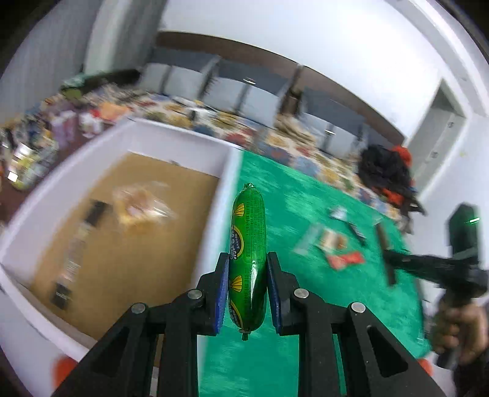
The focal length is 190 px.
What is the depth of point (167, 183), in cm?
41.1
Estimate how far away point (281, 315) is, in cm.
6.6
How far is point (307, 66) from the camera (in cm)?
113.2
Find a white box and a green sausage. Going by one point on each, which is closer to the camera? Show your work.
White box: at (226, 171), depth: about 35.8 cm
Green sausage: at (248, 241), depth: about 10.8 cm
Depths: 10.8 < 35.8
Closer: green sausage
